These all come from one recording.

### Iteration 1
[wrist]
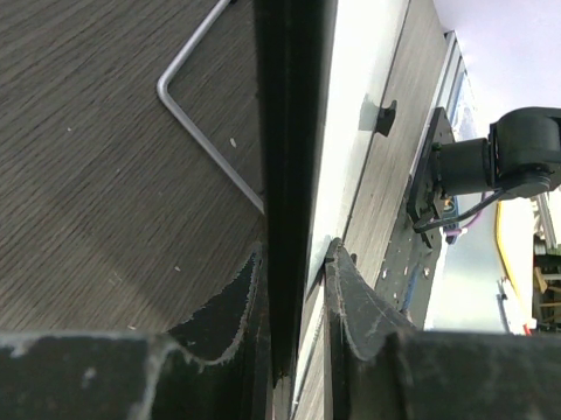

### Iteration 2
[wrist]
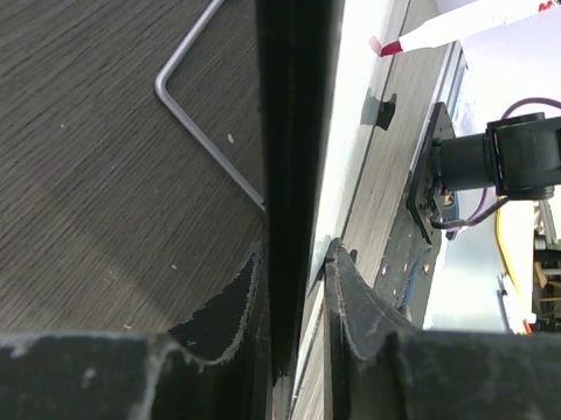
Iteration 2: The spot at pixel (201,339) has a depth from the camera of 7.6 centimeters.
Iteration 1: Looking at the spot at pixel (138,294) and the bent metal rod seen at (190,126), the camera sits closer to the spot at pixel (138,294).
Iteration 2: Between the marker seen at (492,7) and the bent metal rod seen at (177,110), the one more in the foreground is the marker.
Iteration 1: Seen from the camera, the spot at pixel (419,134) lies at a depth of 53.0 centimeters.
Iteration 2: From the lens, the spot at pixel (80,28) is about 19.2 centimeters away.
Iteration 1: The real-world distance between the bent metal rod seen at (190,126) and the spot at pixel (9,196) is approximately 9.6 centimeters.
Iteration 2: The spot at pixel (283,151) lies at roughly 6.4 centimeters from the camera.
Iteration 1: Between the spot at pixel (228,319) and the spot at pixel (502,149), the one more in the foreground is the spot at pixel (228,319).
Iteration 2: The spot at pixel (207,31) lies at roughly 25.2 centimeters from the camera.
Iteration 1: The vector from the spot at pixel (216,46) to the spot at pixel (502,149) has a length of 33.2 centimeters.
